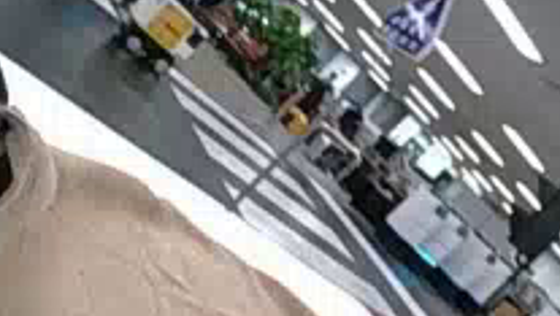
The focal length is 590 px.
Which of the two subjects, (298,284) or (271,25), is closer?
(298,284)

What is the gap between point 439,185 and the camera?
7.38 meters

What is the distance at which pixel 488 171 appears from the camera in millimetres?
7341

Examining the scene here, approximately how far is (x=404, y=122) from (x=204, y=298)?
6.86m

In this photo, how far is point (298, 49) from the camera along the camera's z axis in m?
7.03

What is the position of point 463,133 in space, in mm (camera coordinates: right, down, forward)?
(2134, -304, 7232)

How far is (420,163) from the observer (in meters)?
7.32

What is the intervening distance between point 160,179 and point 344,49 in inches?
256.40

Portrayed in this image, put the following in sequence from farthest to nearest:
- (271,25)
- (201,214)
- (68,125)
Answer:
(271,25), (201,214), (68,125)

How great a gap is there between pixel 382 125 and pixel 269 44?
1672 millimetres

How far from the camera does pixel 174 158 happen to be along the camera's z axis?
13.354 feet

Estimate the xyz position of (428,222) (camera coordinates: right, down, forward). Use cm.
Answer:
(177.4, 77.3, 750.3)

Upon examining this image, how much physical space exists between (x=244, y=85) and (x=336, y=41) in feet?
3.97

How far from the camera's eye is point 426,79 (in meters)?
7.08

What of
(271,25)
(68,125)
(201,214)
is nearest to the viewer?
(68,125)

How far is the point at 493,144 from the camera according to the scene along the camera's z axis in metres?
7.28

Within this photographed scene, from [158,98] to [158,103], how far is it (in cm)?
19.5

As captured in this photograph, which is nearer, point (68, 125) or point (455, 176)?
point (68, 125)

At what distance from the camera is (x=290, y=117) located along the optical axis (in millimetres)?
7210

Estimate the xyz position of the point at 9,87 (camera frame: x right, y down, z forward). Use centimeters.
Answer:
(-28.1, -7.2, 57.5)

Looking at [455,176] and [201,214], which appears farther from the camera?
[455,176]

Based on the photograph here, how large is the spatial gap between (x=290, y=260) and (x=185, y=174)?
122.24 inches

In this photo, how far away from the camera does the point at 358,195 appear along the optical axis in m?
7.46
